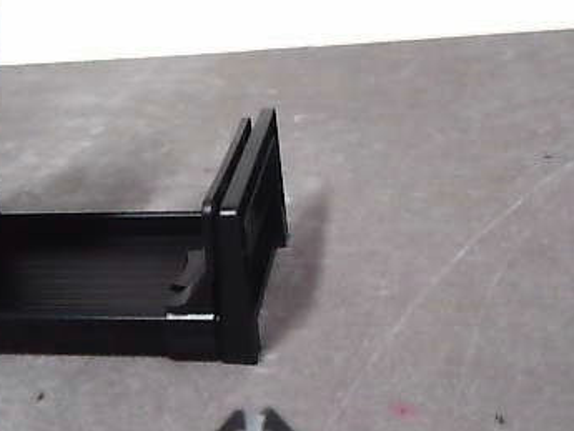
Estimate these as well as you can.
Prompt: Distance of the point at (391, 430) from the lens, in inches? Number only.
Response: 11.5

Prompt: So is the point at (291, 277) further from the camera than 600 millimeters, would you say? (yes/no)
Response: no

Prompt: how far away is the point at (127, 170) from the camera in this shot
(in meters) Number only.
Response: 0.543

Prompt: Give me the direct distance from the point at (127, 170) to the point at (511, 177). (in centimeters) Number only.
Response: 26.3

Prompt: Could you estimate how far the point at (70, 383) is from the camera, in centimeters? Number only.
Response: 33.3

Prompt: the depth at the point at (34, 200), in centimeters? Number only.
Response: 51.3

